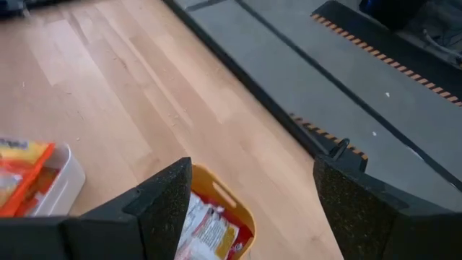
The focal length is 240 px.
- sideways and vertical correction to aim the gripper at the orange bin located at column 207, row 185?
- 4.5 centimetres left and 14.8 centimetres down
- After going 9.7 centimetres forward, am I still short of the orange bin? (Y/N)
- Y
